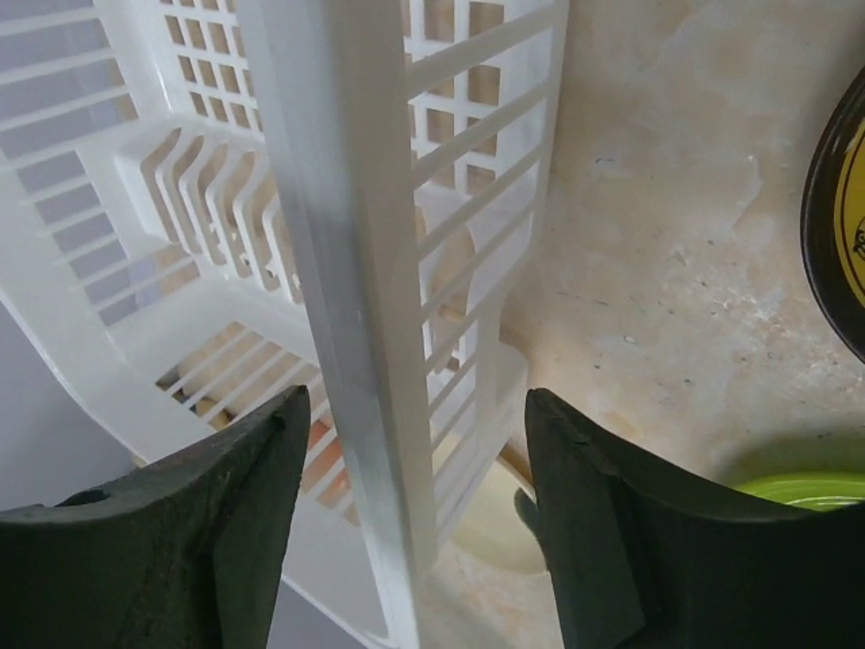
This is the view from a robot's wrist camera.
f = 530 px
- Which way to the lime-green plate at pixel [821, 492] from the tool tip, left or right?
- right
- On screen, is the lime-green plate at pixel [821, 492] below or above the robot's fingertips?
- below
